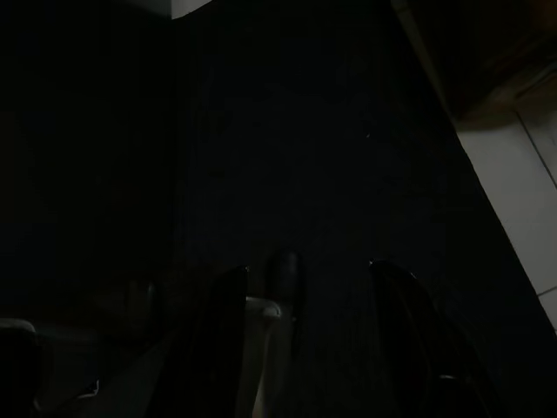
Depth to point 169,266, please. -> 65.3 centimeters
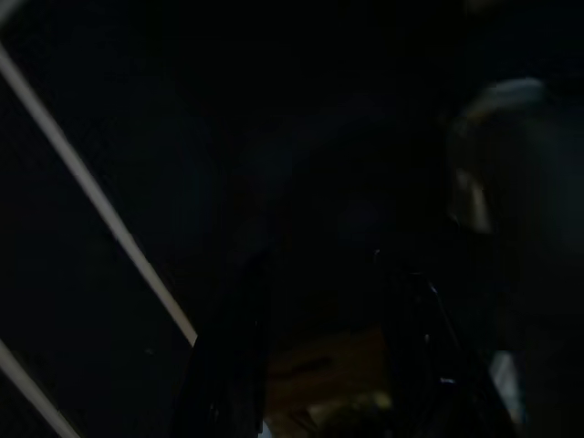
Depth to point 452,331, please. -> 7.6 centimeters
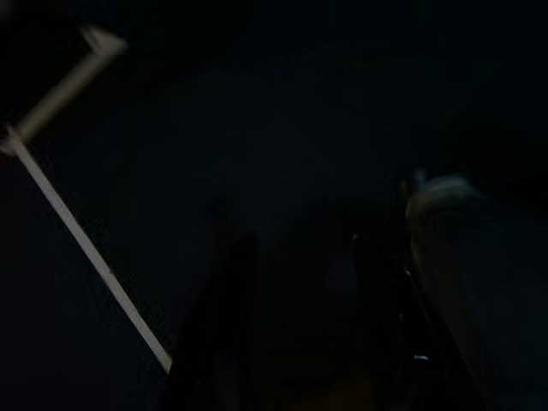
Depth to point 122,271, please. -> 78.5 centimeters
